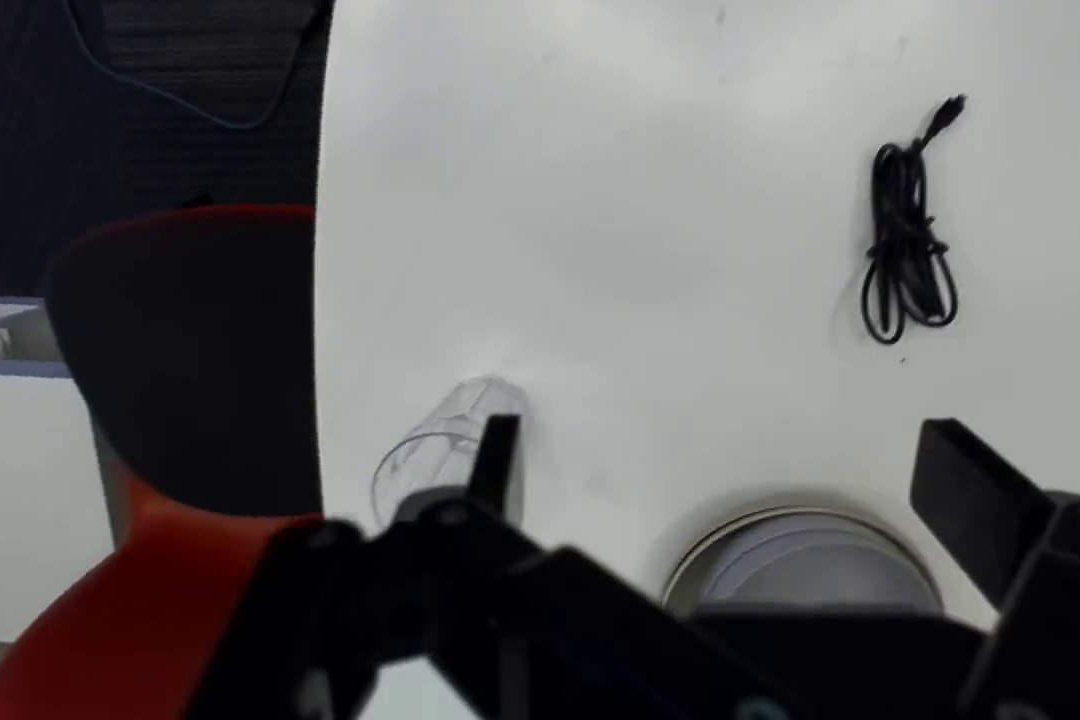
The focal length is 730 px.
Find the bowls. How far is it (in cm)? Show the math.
Position in the image: (826, 565)
Edge pixels: (681, 558), (920, 561)
Size in the image = sqrt((920 - 681)^2 + (561 - 558)^2) = 239 px
Actual size: about 18.2 cm
Distance from the camera = focal length * actual size / size in the image = 730 * 18.2 / 239 = 55.6 cm
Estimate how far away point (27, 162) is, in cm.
147.5
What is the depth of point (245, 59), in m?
1.375
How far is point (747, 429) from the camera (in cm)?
58.3
